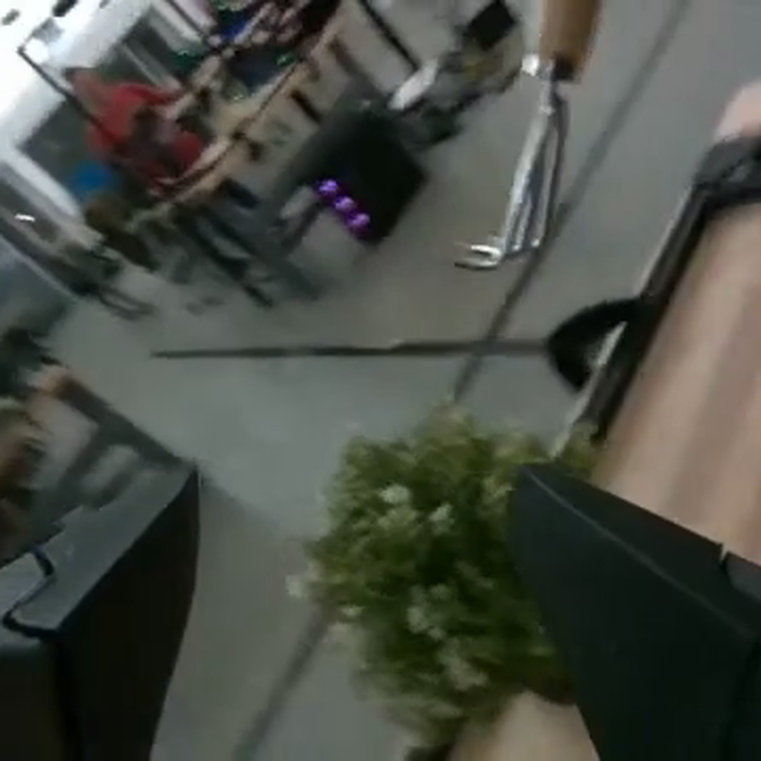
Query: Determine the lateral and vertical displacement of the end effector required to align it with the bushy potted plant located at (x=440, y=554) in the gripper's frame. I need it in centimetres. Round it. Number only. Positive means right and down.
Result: 6, 14
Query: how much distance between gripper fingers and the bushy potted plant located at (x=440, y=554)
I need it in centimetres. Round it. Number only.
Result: 24
